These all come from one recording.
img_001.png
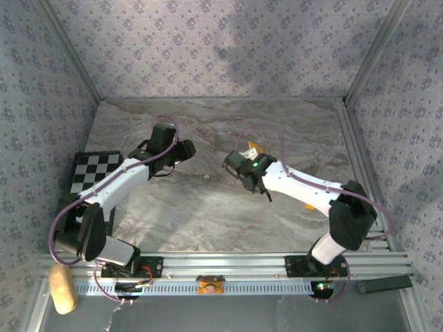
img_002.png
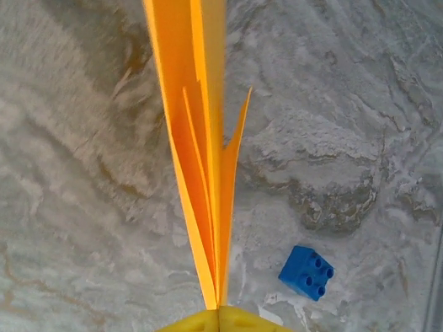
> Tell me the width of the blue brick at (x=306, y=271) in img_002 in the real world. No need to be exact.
36 millimeters
